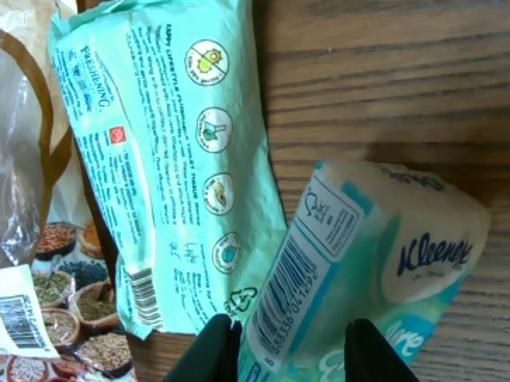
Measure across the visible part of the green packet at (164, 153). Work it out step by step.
Physical span ~ 6.2 cm
Opposite edges: (88, 173), (264, 129)
Span in pixels = sqrt((264 - 88)**2 + (173 - 129)**2) = 181 px
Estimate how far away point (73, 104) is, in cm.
15.2
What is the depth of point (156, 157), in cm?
14.2
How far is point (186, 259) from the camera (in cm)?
14.4
